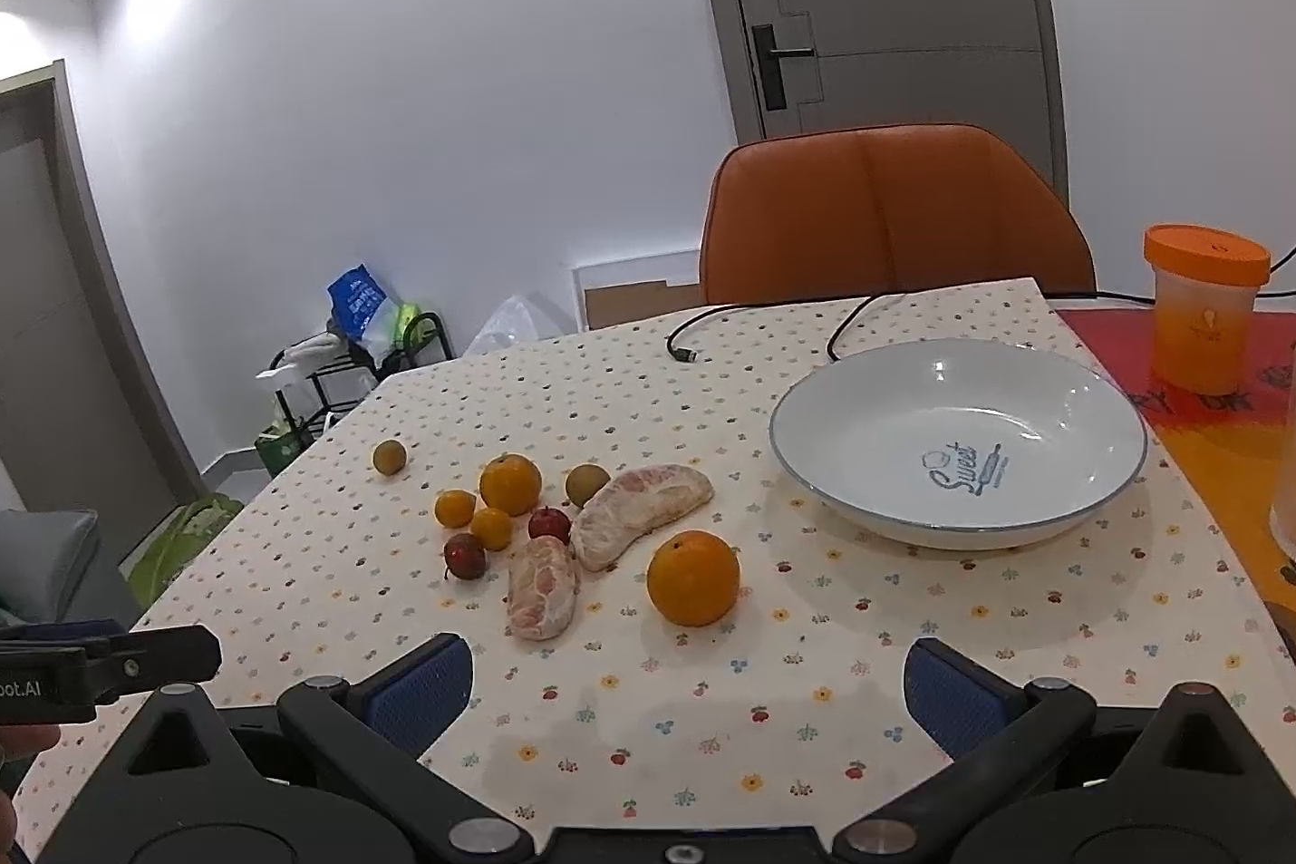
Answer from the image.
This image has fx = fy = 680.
If you had to point to where the white bowl @ <1074, 425> isn't, would you point right or left of centre? Left.
If a spotlight sweeping sideways lit the brown fruit @ <390, 457> first and then the orange-lidded jar, which way was it moving, left or right? Right.
Assuming the lens faces north, is the orange-lidded jar east or west of the brown fruit @ <390, 457>? East.
If a horizontal line swept up the image from its bottom edge, which would it touch first, the orange-lidded jar or the big orange @ <693, 577>? The big orange.
